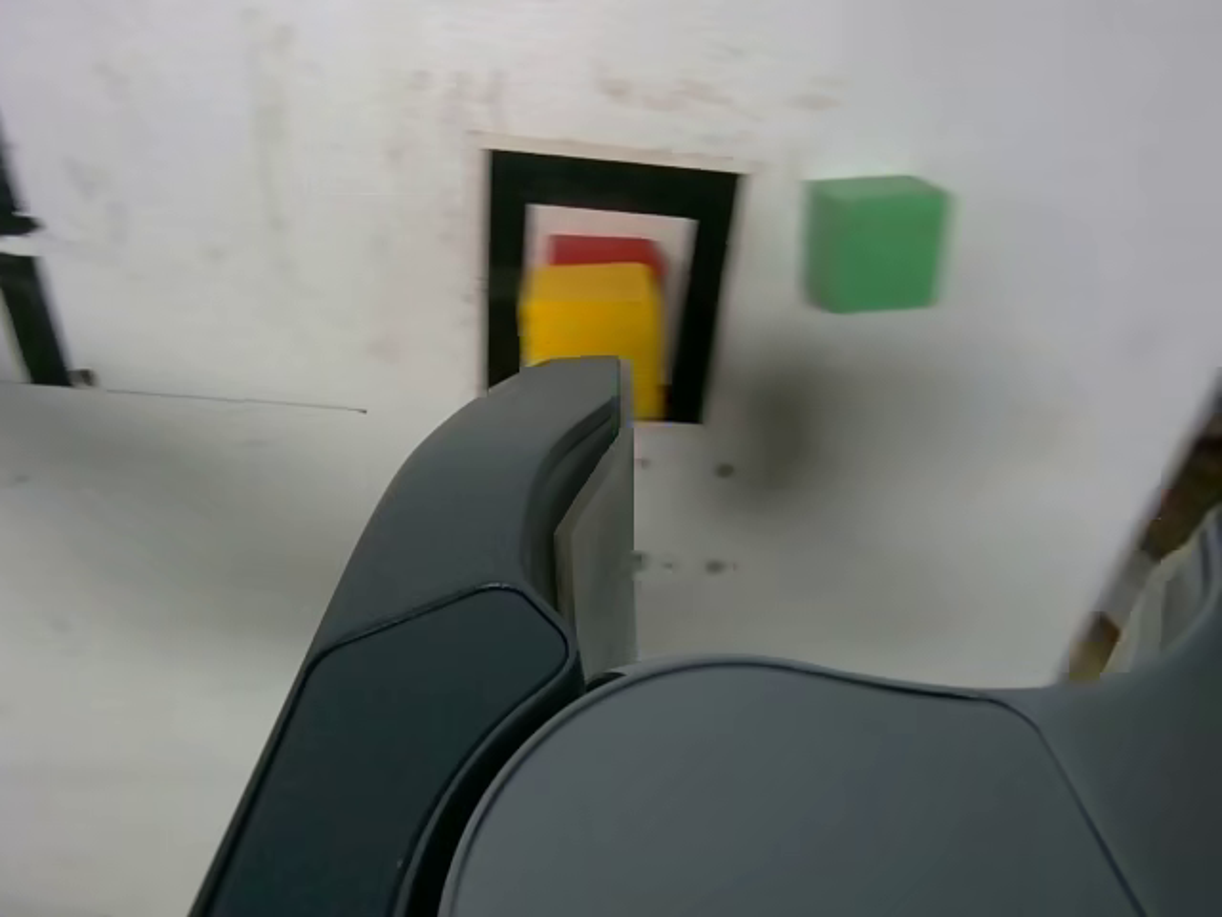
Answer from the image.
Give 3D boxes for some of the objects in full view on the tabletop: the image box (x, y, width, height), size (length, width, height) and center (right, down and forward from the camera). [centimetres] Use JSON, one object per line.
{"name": "green cube", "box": [806, 176, 143, 137], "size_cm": [4.2, 4.0, 3.7], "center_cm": [9.4, -8.0, 27.2]}

